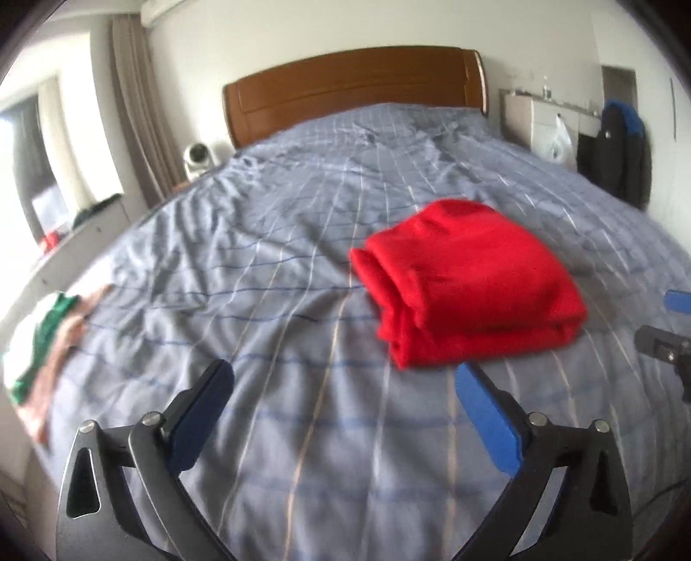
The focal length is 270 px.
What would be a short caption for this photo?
Gripper approaching red fabric on a bed
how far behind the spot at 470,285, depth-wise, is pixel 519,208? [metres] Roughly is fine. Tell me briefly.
Depth difference is 0.19 meters.
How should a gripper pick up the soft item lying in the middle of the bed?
Pinch a fold or edge of the fabric gently and lift slowly so it doesn't snag the bedding.
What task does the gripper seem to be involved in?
It seems to be about to handle or fold a piece of cloth on a bed.
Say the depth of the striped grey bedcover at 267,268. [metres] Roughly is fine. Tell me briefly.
0.34 meters, roughly.
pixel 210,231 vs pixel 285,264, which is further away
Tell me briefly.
Pixel 210,231 is further.
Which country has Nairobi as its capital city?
Nairobi is the capital of Kenya.
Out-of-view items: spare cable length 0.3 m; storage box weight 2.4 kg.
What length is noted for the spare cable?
The spare cable is noted as 0.3 m long.
